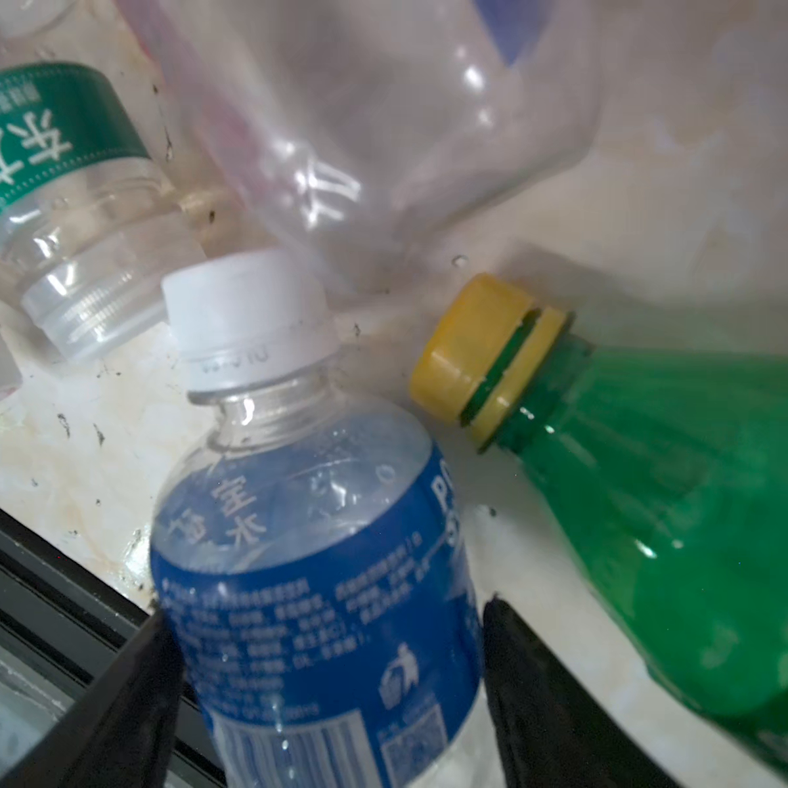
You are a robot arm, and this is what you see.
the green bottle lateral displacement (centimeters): right: 5.9
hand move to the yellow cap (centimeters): right: 2.8 / up: 5.8 / forward: 1.5
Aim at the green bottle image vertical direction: up
